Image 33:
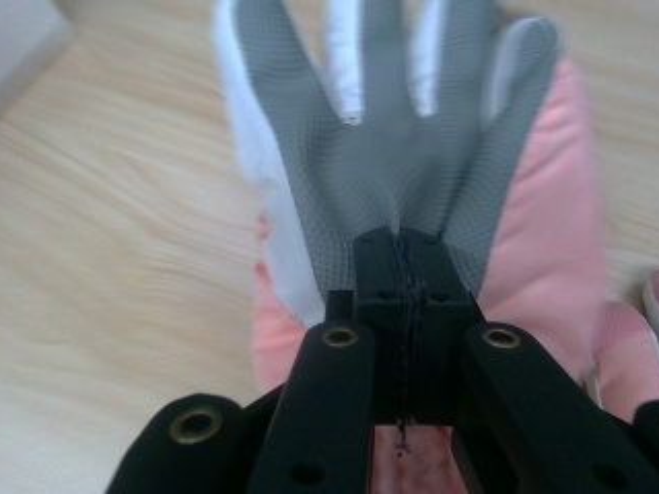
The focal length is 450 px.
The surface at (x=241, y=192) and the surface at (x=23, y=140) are 13.5 cm apart.
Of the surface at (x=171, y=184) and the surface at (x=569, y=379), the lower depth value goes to the surface at (x=569, y=379).
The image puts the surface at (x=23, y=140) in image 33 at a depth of 26.0 cm.
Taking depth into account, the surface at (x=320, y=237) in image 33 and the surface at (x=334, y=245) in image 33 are 0.6 cm apart.
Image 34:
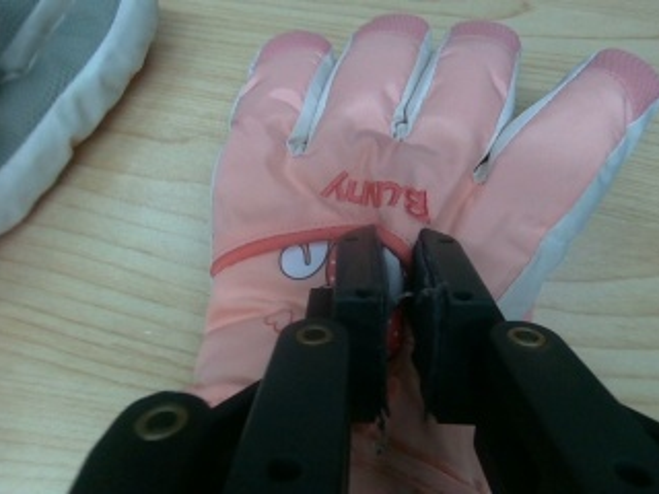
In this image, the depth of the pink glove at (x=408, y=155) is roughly 12.3 cm.
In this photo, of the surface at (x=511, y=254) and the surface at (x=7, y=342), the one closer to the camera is the surface at (x=511, y=254).
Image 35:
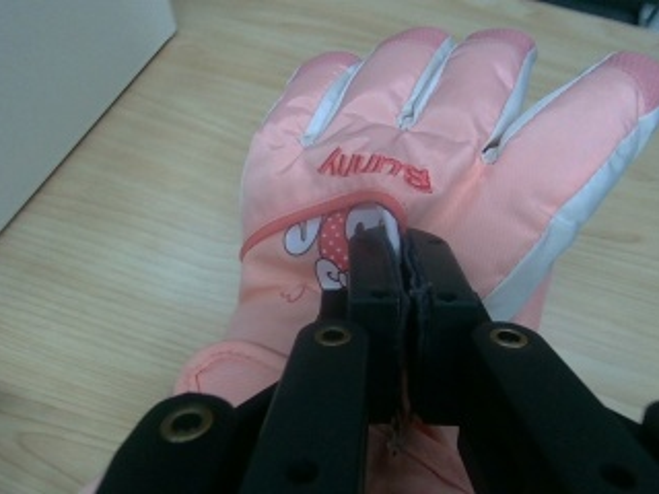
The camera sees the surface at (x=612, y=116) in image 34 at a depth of 11.6 cm.
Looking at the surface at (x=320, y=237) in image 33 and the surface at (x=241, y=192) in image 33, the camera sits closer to the surface at (x=320, y=237) in image 33.
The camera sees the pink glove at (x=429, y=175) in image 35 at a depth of 13.6 cm.
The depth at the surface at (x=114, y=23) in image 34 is 14.5 cm.
